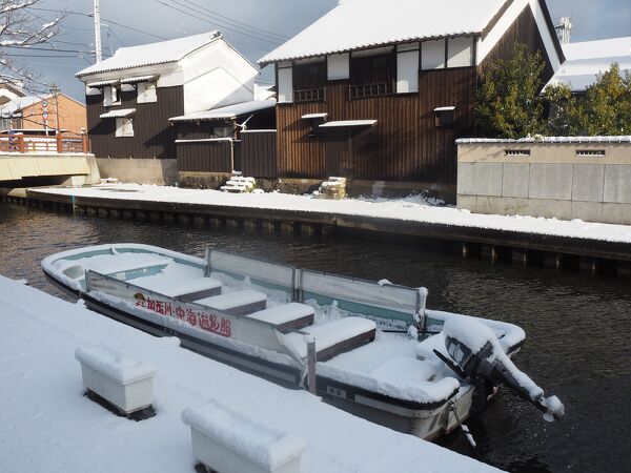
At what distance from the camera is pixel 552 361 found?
9462 mm

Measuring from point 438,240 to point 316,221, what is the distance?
4.85 m

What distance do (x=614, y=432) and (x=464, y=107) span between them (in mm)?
17315

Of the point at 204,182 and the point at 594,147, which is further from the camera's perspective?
the point at 204,182

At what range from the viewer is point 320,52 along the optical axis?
25.4 m

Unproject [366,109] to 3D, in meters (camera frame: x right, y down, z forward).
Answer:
(2.32, -5.78, 25.18)

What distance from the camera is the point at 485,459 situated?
674 centimetres

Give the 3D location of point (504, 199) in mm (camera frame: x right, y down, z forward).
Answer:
(6577, -1302, 19338)

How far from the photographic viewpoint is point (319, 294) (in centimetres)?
963

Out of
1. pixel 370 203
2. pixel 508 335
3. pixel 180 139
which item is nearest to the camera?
pixel 508 335

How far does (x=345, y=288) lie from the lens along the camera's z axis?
917 centimetres

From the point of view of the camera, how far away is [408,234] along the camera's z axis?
18065mm

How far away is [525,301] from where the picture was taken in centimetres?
1289

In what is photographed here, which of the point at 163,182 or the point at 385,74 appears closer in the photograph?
the point at 385,74

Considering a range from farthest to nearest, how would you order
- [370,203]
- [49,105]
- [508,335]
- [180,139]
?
[49,105] → [180,139] → [370,203] → [508,335]

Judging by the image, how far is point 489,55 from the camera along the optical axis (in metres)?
23.1

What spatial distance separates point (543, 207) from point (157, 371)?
15.9 meters

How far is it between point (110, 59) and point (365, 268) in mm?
31500

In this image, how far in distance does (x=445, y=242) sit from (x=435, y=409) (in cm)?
1163

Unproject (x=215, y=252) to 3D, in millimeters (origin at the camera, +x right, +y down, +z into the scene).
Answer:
(-2077, 337, 11368)

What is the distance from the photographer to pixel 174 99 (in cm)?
3368

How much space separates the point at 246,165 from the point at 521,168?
1529 cm

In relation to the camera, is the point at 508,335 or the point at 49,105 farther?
the point at 49,105
